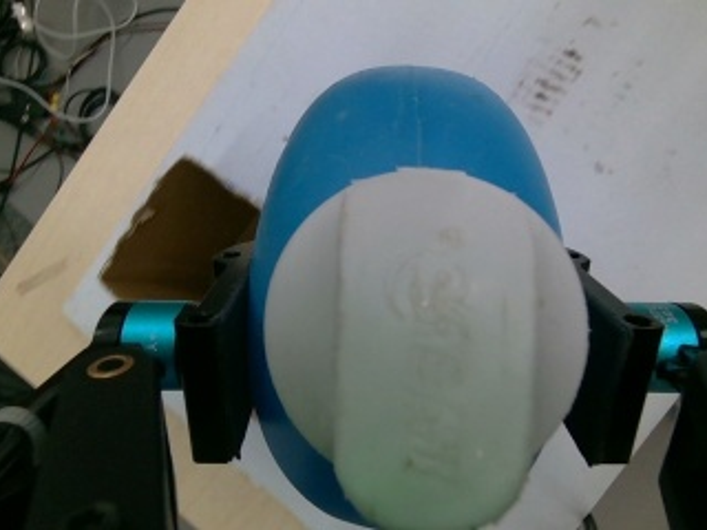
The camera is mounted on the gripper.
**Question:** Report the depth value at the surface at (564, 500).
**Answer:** Maybe 408 millimeters.

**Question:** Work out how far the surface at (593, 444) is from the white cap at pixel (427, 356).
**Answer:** About 51 millimeters apart.

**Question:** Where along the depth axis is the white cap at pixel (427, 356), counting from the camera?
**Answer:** It's roughly 56 millimeters from the lens.

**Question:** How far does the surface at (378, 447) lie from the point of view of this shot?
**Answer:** Around 55 millimeters.

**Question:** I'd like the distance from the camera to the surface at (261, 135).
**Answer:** Looks like 460 millimeters.

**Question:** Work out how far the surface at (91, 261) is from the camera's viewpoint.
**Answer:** Looks like 489 millimeters.

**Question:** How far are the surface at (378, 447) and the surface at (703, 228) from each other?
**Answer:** I get 454 millimeters.

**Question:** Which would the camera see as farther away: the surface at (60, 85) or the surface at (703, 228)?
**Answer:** Farther: the surface at (60, 85)

